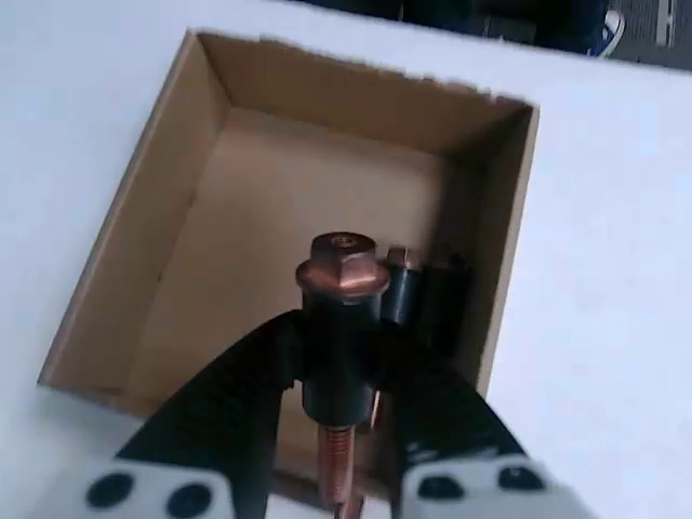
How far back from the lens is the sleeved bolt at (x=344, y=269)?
About 11.2 cm.
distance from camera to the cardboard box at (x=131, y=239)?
About 20.6 cm.
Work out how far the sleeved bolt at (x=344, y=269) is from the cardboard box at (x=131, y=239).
About 13.2 cm.
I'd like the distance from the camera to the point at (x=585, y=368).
About 21.7 cm.
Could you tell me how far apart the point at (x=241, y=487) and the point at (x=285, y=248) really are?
About 16.6 cm.
